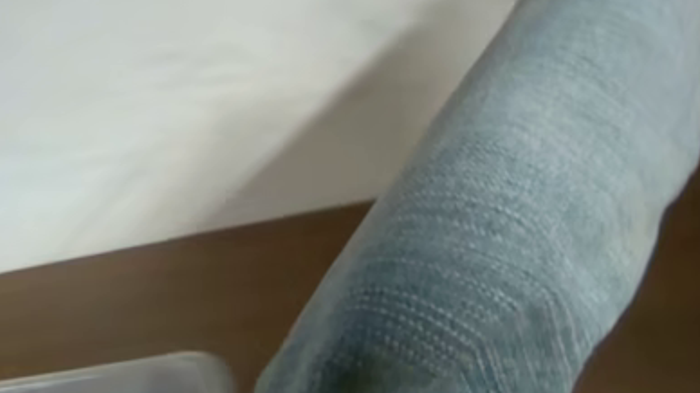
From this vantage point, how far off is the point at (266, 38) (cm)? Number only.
42.5
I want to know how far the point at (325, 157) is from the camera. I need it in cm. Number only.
52.0
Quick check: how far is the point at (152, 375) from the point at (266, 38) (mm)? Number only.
247
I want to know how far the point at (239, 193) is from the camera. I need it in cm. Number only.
54.9
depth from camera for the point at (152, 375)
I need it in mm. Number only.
351
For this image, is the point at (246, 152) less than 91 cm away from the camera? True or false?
true
